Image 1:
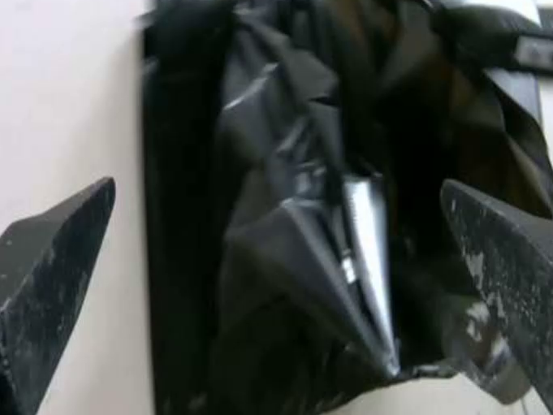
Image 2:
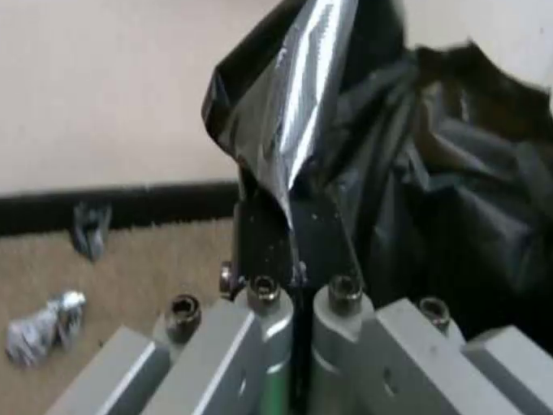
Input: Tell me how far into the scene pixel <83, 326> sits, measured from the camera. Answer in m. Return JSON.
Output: {"value_m": 0.462}
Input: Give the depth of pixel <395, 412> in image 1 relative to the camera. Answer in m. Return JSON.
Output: {"value_m": 0.617}
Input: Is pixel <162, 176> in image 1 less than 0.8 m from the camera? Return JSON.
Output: {"value": true}
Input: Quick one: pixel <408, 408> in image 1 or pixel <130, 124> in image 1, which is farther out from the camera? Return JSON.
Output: {"value": "pixel <408, 408> in image 1"}
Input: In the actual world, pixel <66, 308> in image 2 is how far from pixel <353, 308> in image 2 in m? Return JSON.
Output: {"value_m": 0.462}
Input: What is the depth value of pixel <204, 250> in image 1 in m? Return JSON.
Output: {"value_m": 0.384}
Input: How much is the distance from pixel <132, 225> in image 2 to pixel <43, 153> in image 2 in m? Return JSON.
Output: {"value_m": 0.141}
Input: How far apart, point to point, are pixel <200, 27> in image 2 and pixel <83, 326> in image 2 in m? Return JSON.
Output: {"value_m": 0.302}
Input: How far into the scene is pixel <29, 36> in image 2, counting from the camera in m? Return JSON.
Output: {"value_m": 0.403}
